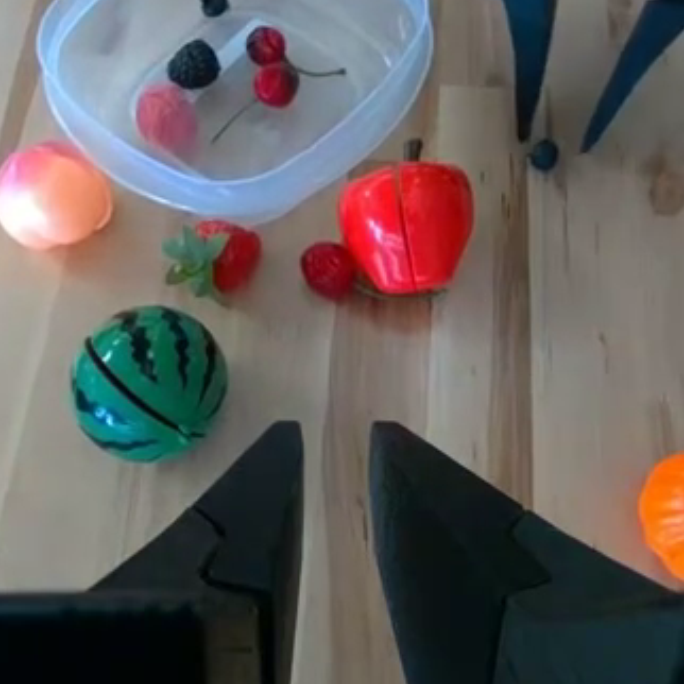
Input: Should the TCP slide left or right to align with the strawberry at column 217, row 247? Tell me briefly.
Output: Easy: left.
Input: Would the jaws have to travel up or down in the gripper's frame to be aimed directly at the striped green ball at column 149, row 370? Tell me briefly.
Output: Move the gripper down.
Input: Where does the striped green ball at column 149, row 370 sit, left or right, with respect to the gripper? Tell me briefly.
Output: Confirmed: left.
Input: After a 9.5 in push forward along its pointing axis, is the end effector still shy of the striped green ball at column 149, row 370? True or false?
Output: False.
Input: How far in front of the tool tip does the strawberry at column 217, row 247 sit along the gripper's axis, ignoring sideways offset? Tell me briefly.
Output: Still 8.0 in.
